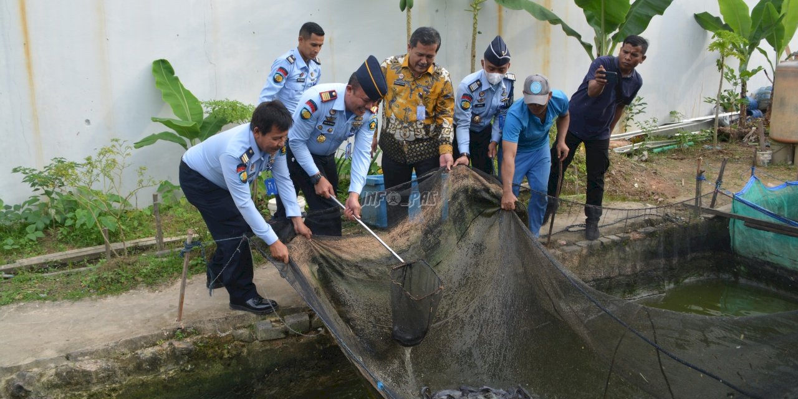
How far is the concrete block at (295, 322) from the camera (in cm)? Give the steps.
Edges: (284, 322), (310, 322)
Real size ≈ 17.6 cm
Size in pixels = 310 - 284 = 26 px
Focal length ≈ 610 px
Depth = focal length × real size / size in pixels = 610 × 17.6 / 26 = 412.9 cm
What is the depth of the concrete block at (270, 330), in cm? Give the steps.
Edges: (254, 332), (284, 328)
Real size ≈ 19.8 cm
Size in pixels = √((284 - 254)² + (332 - 328)²) = 30 px
Depth = focal length × real size / size in pixels = 610 × 19.8 / 30 = 402.6 cm
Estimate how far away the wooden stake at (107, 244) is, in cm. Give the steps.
Edges: (105, 227), (109, 260)
Real size ≈ 25.2 cm
Size in pixels = √((109 - 105)² + (260 - 227)²) = 33 px
Depth = focal length × real size / size in pixels = 610 × 25.2 / 33 = 465.8 cm
